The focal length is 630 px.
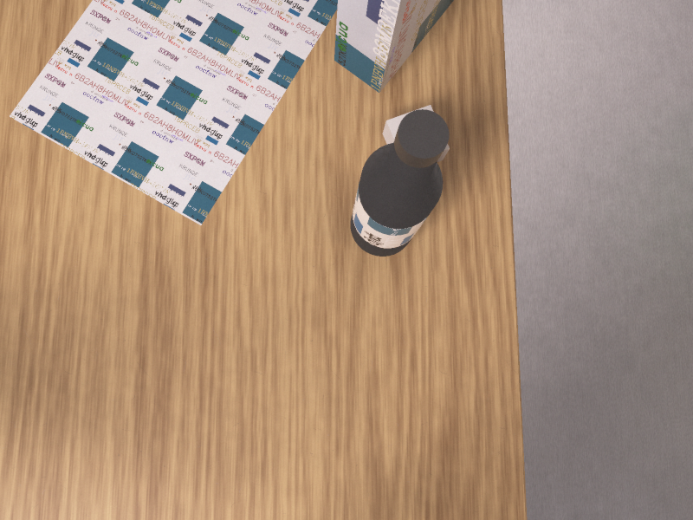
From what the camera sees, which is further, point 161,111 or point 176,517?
point 161,111

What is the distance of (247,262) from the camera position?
1.903ft

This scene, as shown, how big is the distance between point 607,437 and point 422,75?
936mm

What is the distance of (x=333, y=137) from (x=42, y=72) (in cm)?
28.6

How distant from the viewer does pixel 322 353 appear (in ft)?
1.866

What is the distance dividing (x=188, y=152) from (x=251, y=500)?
1.052 feet

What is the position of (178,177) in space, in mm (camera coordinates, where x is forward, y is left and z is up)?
(591, 157, 78)

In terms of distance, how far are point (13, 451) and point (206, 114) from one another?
0.345 metres

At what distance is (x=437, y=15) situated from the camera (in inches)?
24.19

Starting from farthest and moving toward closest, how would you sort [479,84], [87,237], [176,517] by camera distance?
[479,84] > [87,237] > [176,517]

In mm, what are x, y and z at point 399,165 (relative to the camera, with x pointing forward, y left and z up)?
(389, -33, 59)

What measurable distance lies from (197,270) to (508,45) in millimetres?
1065

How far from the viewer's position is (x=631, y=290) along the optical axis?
4.281ft

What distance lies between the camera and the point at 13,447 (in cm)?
54.2

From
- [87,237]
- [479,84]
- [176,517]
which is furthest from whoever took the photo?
[479,84]

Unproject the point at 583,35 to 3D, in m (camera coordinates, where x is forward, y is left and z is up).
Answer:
(1.402, -0.527, 0.500)

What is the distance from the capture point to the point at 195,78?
0.609 meters

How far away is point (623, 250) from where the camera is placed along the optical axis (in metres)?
1.319

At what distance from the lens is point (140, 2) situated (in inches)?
24.40

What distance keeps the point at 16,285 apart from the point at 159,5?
300 mm

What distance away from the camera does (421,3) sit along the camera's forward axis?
1.721 feet

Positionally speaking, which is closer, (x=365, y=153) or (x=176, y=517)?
(x=176, y=517)
